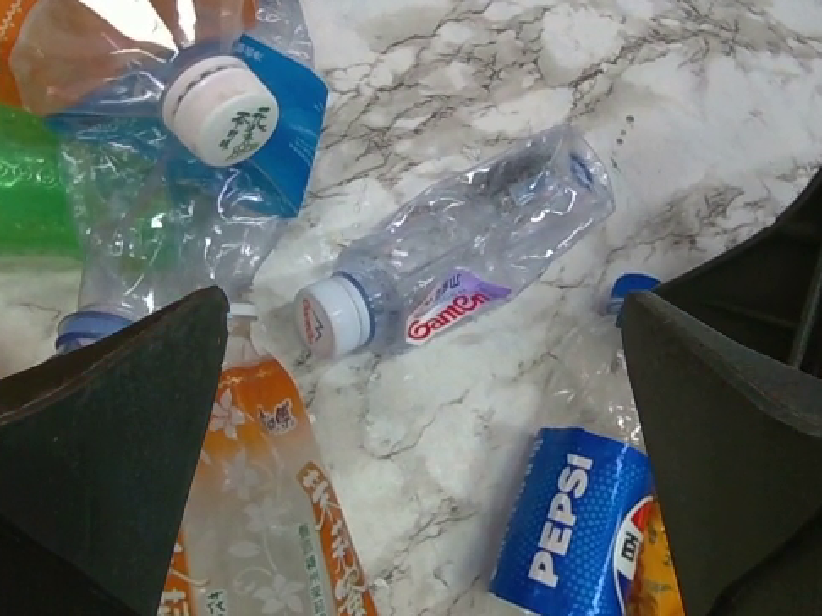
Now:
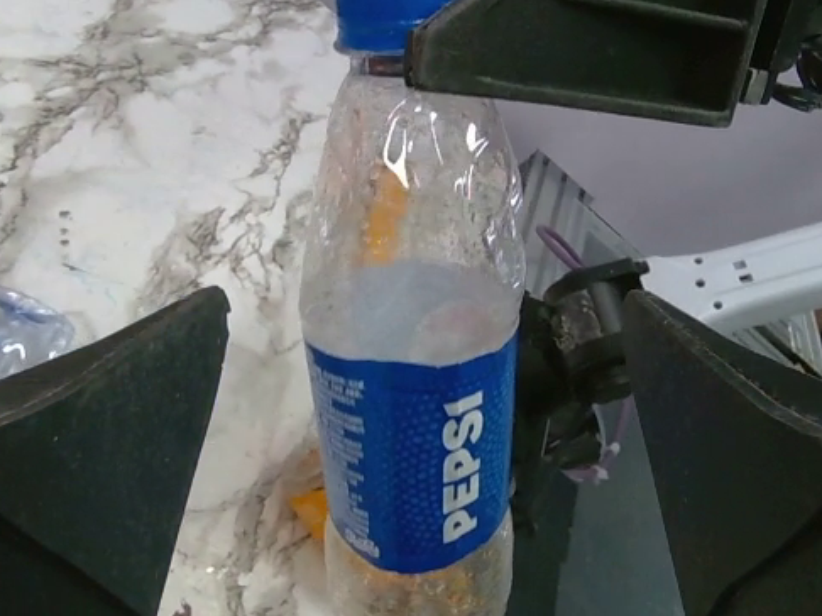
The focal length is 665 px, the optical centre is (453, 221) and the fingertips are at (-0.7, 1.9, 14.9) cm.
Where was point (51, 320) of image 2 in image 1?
[603, 191]
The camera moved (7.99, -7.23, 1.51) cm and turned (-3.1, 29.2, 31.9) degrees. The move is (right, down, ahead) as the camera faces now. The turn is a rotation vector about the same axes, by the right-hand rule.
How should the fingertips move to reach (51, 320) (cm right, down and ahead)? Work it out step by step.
In image 1: (603, 191)
Lens distortion: small
Corrected for the turn = (603, 191) rotated by (3.1, -29.2, -31.9) degrees = (223, 173)
Disparity in x = 223 − 51 = 172 px
Pixels from centre = 223 − 453 = -230 px
Depth = (focal length × move right − pixels from centre × move ahead) ÷ disparity = (665 × 7.99 − (-230) × 1.51) ÷ 172 = (5313.35 − (-347.3)) ÷ 172 = 5660.65 ÷ 172 = 32.9 cm
Right of the camera ≈ -20.2 cm
Down from the camera ≈ 5.0 cm
Offset = (right, down, depth) − fingertips = (-20.2, 5.0, 32.9) − (-0.7, 1.9, 14.9) = (-19.5, 3.1, 18.0) cm
Would closing now pinch that exact spot? no
